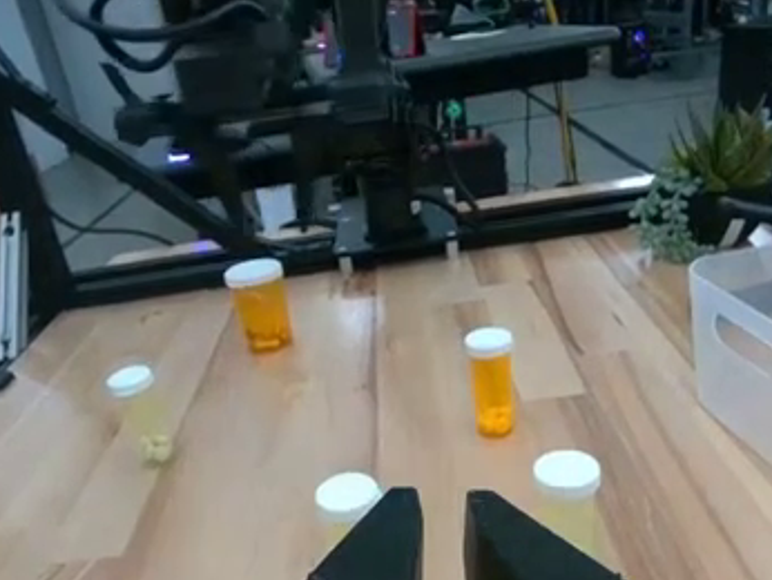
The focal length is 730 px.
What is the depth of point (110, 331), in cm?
67.7
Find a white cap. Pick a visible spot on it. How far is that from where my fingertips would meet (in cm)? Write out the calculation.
Where the fingertips would meet: pixel (456, 515), depth ≈ 10.9 cm
White cap: pixel (567, 467), depth ≈ 29.2 cm
Ahead = object depth - fingertip depth = 29.2 - 10.9 = 18.3 cm
Right of the fingertips ≈ 6.3 cm
Down from the fingertips ≈ 1.2 cm
Distance = √(ahead² + right² + down²) = √(18.3² + 6.3² + 1.2²) = 19.4 cm
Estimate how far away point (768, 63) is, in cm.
344.5
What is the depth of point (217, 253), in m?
0.771
